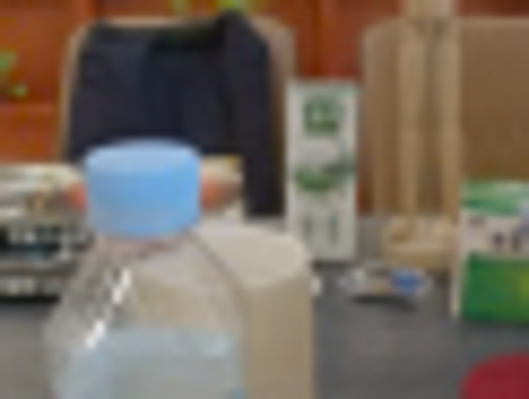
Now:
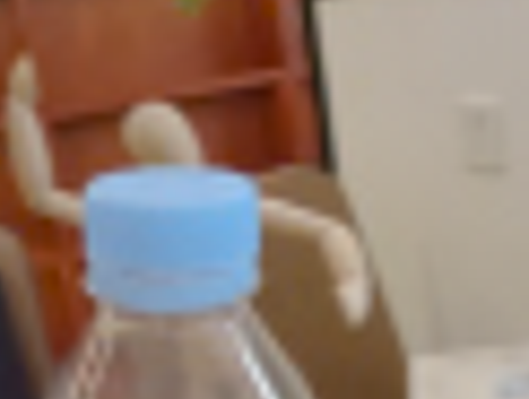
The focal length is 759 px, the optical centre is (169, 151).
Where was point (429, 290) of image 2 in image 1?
out of view
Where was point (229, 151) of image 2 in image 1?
hidden
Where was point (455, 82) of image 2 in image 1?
out of view
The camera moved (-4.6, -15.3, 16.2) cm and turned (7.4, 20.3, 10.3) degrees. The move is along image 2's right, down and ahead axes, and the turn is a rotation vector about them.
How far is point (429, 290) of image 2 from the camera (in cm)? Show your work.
In image 1: out of view, so can't triangulate
Depth by eye ~ 113.5 cm
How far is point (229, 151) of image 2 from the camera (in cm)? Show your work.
In image 1: hidden, so can't triangulate
Depth by eye ~ 251.8 cm
